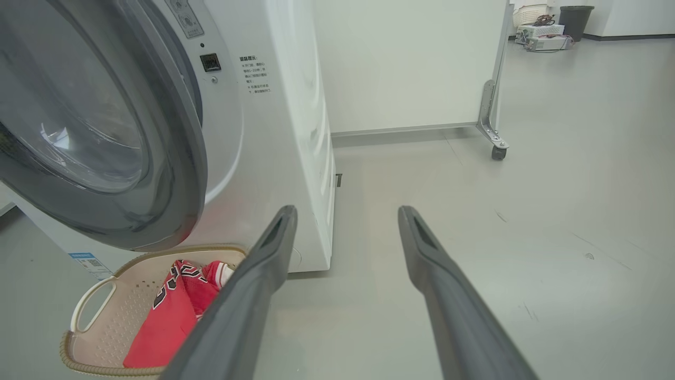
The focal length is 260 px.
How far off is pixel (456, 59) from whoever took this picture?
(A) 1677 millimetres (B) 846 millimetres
(B) 846 millimetres

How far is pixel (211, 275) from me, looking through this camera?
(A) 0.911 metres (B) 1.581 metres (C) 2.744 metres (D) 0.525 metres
(D) 0.525 metres

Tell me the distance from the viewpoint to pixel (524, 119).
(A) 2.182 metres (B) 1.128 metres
(B) 1.128 metres

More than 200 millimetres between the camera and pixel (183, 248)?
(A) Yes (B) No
(A) Yes

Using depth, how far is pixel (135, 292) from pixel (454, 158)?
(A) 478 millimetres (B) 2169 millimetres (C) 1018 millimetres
(C) 1018 millimetres

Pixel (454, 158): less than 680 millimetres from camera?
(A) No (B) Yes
(A) No

